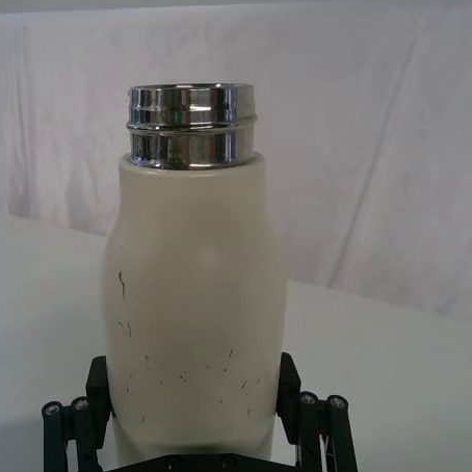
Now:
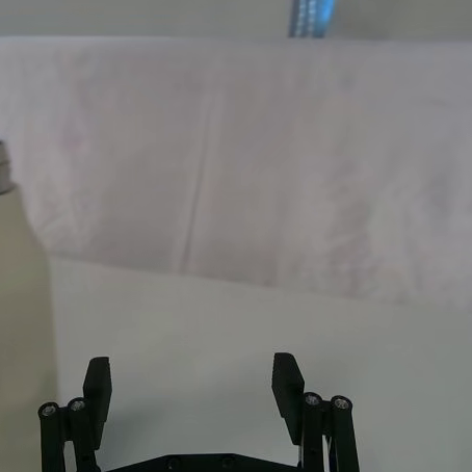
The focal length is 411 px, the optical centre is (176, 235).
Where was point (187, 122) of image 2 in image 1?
[364, 107]
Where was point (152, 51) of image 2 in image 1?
[328, 19]
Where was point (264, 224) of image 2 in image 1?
[451, 239]
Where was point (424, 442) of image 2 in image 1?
out of view
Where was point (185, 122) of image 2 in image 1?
[361, 107]
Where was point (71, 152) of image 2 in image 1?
hidden
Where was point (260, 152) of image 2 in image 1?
[461, 148]
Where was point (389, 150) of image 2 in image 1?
out of view
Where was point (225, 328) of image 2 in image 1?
[413, 372]
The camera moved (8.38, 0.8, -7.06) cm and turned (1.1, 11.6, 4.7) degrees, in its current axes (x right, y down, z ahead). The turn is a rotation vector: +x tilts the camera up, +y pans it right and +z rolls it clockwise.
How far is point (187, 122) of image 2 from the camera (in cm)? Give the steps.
Match in image 1: (364, 107)
Lens distortion: small
Without the rotation = (364, 107) rotated by (-1.1, -11.6, -4.7) degrees = (260, 113)
Parallax in x = 260 − 187 = 73 px
Pixels from centre = 260 − 176 = 84 px
Depth = (focal length × move right − pixels from centre × move ahead) ÷ parallax = (411 × 8.38 − 84 × (-7.06)) ÷ 73 = (3444.18 − (-593.04)) ÷ 73 = 4037.22 ÷ 73 = 55.3 cm
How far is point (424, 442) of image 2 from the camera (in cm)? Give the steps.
Match in image 1: out of view, so can't triangulate
Depth ≈ 31.2 cm
